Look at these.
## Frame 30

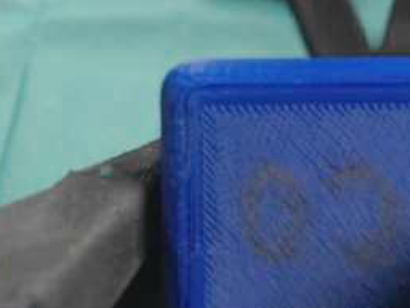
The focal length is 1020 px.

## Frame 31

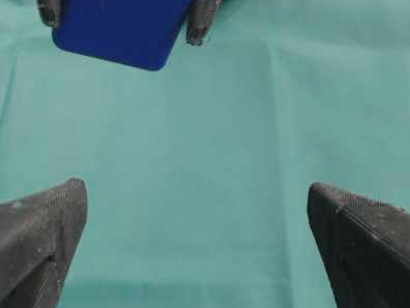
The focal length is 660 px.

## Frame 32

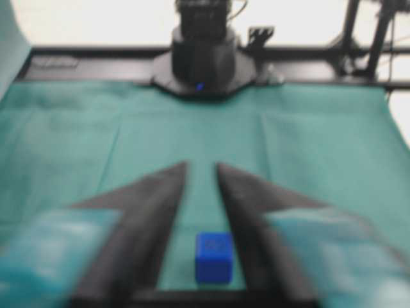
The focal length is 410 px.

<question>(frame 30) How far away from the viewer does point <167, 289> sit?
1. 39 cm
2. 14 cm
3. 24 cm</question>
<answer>2. 14 cm</answer>
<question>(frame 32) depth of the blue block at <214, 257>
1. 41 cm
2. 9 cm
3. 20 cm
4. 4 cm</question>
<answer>1. 41 cm</answer>
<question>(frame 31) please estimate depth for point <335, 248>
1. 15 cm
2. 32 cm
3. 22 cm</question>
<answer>1. 15 cm</answer>
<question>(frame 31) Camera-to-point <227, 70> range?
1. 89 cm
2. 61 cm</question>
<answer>2. 61 cm</answer>
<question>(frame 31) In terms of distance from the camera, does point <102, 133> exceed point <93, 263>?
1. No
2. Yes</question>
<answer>2. Yes</answer>
